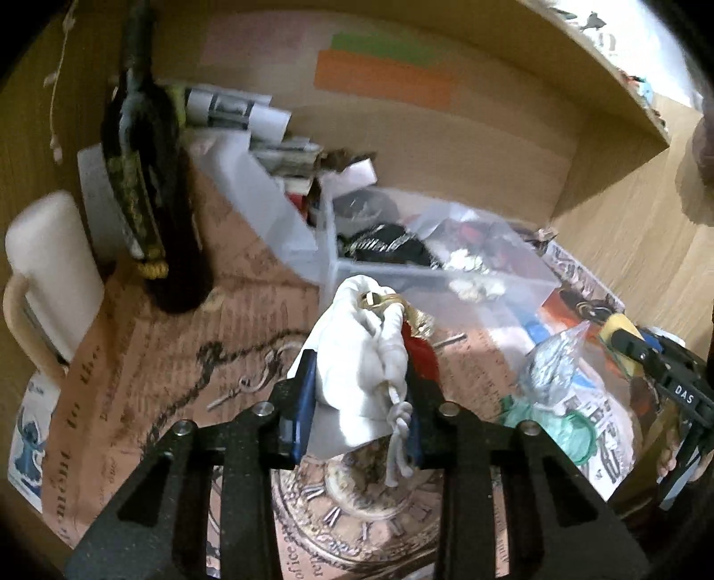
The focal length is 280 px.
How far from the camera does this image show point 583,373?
0.756 feet

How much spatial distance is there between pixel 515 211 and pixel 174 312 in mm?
590

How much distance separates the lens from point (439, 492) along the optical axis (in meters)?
0.137

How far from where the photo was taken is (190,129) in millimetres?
202

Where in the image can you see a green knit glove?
(549, 424)

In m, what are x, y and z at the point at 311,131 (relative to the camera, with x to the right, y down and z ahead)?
(-0.066, -0.228, 0.351)

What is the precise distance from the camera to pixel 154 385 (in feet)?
0.536

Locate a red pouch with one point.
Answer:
(422, 357)

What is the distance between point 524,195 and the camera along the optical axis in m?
0.454

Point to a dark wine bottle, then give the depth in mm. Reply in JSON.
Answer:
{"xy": [147, 201], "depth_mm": 158}

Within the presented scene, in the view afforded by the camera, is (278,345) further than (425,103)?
No

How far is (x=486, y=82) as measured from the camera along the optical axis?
1.018ft

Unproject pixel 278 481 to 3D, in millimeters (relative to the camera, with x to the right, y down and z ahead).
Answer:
(-47, 117, 131)

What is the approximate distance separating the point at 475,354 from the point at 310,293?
175mm

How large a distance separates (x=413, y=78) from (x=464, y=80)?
85 mm

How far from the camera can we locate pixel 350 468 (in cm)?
14.8

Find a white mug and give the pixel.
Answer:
[49, 277]

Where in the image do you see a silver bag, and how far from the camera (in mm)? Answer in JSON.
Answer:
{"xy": [551, 366], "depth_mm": 199}

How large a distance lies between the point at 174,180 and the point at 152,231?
46 mm

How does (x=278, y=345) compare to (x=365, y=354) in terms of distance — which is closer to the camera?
(x=365, y=354)

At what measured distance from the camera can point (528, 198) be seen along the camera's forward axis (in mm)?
460

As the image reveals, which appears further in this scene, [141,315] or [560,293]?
[560,293]

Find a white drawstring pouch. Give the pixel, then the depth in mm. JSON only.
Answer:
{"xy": [362, 353], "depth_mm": 107}
